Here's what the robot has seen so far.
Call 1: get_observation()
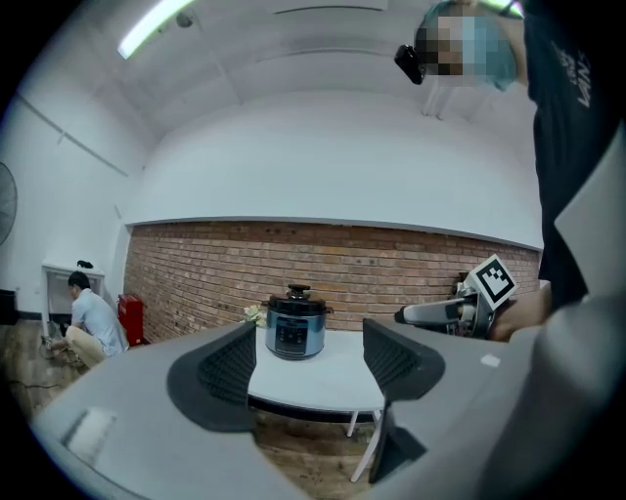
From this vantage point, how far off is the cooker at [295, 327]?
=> 47.1 cm
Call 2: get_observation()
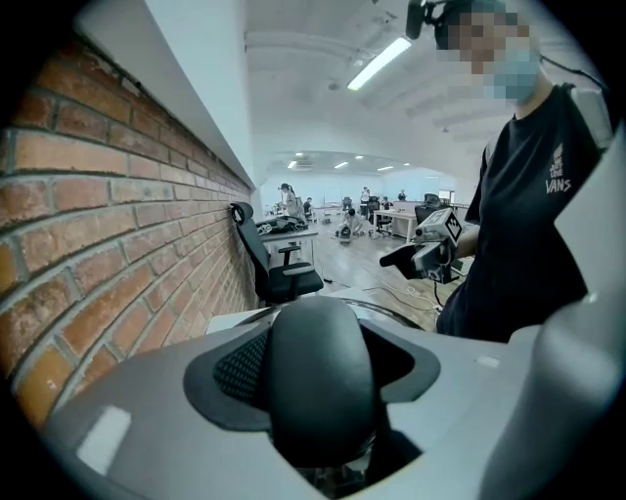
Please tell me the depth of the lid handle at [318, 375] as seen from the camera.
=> 6.7 cm
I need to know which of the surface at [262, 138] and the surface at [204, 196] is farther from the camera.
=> the surface at [262, 138]
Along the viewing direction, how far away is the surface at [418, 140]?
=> 263.1 cm
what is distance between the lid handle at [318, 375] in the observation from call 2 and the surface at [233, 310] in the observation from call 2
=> 85.5 cm
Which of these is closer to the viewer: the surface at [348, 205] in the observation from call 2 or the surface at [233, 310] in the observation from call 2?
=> the surface at [233, 310] in the observation from call 2
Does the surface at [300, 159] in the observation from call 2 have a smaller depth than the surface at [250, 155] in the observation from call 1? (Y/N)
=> N
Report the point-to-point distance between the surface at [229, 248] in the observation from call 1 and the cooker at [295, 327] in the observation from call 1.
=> 85.1 cm
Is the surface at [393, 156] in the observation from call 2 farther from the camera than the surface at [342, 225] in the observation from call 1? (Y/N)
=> Y
